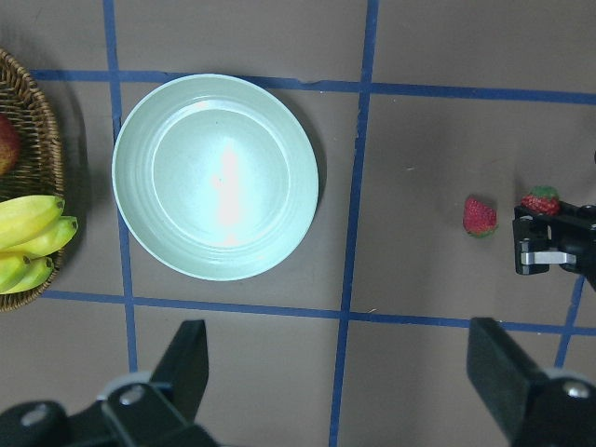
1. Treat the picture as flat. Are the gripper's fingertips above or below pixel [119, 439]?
Above.
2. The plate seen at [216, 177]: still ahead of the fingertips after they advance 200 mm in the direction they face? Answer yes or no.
Yes.
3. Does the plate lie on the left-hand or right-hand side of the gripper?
Left.
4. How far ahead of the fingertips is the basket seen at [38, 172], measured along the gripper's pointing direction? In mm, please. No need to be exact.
Roughly 280 mm.
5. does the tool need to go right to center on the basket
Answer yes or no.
No.
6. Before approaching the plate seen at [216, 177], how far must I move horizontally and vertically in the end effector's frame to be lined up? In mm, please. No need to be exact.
Left: 105 mm; up: 26 mm.
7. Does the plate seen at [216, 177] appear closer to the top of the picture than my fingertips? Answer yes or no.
Yes.
